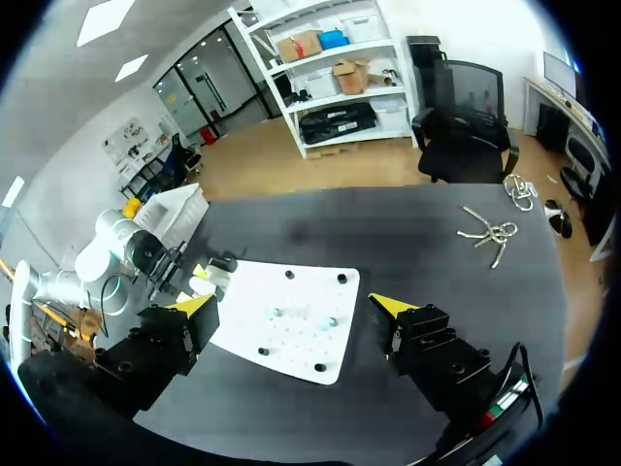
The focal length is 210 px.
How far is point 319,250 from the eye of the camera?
32.7 cm

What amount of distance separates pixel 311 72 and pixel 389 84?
751mm

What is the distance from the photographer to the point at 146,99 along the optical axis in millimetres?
2900

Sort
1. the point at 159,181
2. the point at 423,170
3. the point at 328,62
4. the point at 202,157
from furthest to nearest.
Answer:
1. the point at 202,157
2. the point at 159,181
3. the point at 328,62
4. the point at 423,170

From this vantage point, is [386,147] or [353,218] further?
[386,147]

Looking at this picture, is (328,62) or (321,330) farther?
(328,62)

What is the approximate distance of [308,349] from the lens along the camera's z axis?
0.222m

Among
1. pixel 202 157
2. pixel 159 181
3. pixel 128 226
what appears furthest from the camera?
pixel 202 157

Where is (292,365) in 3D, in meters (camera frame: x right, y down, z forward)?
(-0.008, 0.173, 0.213)

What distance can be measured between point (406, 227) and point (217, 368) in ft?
1.204

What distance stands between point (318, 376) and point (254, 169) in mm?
2363

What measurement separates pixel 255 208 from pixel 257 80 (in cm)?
367.7

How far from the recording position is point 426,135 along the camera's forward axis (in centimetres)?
153.1

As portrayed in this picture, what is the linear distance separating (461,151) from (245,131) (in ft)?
12.371

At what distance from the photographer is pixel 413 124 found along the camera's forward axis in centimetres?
82.1

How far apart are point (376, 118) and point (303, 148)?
2.651 feet

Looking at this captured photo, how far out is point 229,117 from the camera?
12.680ft

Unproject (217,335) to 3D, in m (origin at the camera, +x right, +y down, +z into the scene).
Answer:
(-0.130, 0.175, 0.277)

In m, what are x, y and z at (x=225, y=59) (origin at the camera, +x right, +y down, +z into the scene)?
(-1.415, -3.214, 2.796)

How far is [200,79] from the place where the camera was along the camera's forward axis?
10.314ft

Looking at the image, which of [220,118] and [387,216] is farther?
[220,118]

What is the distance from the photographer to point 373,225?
317mm

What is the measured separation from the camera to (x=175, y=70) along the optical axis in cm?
275.1
